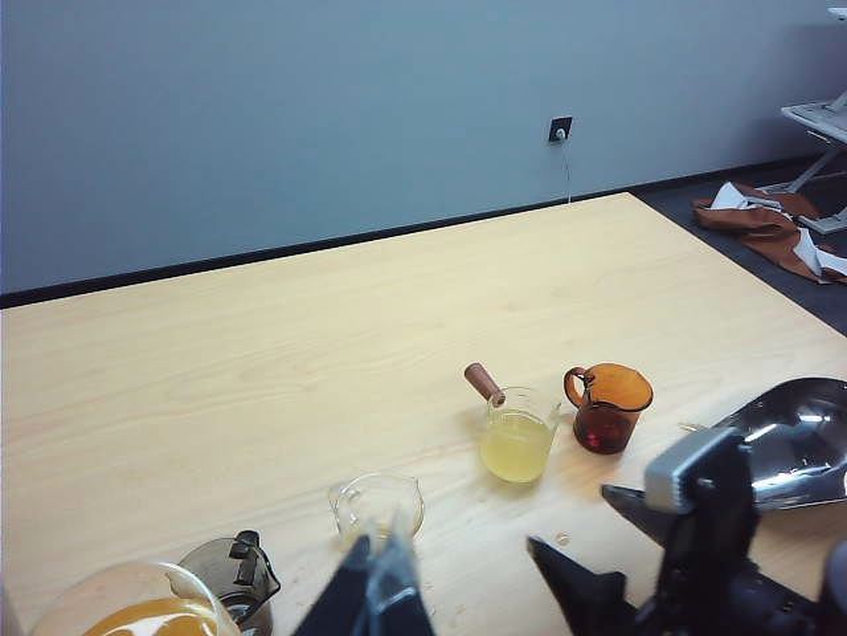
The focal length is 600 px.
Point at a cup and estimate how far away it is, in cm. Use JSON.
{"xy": [616, 394], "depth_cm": 53.9}
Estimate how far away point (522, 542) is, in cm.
46.4
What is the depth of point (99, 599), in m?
0.218
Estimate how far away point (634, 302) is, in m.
0.725
